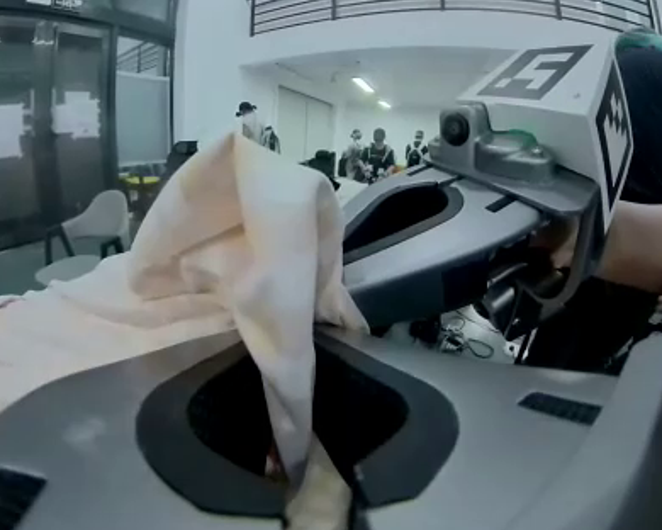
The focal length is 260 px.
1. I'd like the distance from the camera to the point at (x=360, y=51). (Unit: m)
I'd say 2.759 metres.
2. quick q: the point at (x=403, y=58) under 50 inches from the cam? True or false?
false
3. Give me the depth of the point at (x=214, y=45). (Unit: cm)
Looks like 261.6 centimetres.
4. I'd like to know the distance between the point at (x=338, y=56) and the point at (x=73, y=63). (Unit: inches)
Straight line: 140.0 inches.
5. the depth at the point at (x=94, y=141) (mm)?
1947 millimetres from the camera.
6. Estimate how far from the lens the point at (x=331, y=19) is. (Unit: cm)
258.3 centimetres or so.
